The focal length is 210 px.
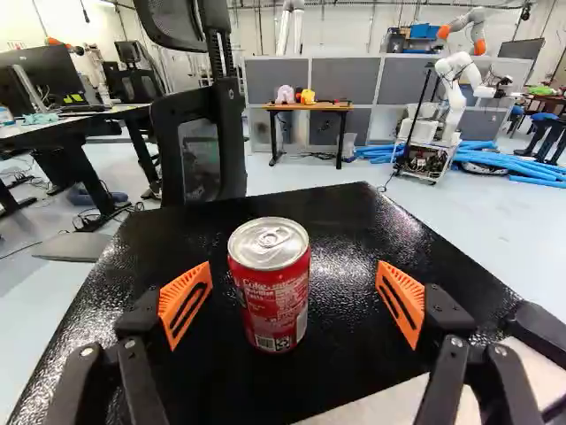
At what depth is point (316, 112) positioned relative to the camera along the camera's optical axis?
2.885 metres

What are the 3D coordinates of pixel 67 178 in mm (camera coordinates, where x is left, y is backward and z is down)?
(2601, -2392, -501)

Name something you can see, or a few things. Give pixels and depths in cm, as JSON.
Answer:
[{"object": "red drink can", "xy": [272, 297], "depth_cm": 13.5}, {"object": "black office chair", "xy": [204, 133], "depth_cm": 51.8}]

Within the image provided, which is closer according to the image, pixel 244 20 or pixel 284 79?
pixel 284 79

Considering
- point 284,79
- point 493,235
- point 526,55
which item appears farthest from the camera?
point 526,55

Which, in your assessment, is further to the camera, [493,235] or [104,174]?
[104,174]

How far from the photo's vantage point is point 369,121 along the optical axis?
2.874 meters

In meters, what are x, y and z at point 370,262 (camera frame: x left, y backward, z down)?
(-0.099, -0.267, 0.052)

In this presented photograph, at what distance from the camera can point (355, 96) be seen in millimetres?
2702

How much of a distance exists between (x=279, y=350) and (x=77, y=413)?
125 millimetres

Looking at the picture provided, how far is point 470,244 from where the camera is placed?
153.3 cm

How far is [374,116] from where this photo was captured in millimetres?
2842

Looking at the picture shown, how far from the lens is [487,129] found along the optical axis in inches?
110.96

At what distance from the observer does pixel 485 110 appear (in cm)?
269.5

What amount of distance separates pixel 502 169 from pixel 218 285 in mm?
3531

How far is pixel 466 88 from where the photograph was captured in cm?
258.9

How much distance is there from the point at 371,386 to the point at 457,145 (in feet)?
8.776

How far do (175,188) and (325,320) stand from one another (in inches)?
17.73
